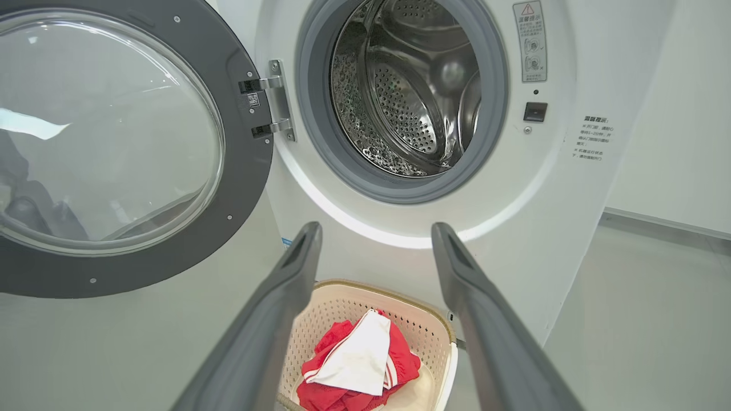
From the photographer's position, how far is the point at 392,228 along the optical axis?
493 millimetres

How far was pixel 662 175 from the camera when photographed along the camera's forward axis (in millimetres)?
696

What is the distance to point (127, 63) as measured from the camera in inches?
11.68

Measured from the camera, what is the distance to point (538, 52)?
278 millimetres

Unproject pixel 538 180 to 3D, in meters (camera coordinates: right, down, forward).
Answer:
(0.203, -0.027, 0.328)

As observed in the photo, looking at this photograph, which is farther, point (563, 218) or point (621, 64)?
point (563, 218)

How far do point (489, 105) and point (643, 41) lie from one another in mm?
136

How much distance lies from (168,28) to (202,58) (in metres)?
0.047

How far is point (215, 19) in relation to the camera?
36.1 cm

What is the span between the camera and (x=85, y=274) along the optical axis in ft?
1.159

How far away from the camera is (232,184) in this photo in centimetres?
44.4

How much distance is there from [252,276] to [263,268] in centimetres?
3.6

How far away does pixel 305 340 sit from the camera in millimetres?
500

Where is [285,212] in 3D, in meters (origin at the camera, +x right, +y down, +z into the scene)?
(-0.170, 0.018, 0.599)

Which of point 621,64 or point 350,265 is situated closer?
point 621,64

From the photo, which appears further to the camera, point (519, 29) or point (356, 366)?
point (356, 366)

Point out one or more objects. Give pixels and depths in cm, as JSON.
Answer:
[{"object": "cream basket", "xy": [336, 307], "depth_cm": 54.0}, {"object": "pale wall", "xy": [674, 114], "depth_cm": 62.4}, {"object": "washing machine", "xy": [537, 188], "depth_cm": 32.8}]

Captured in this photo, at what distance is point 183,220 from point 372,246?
0.981 feet
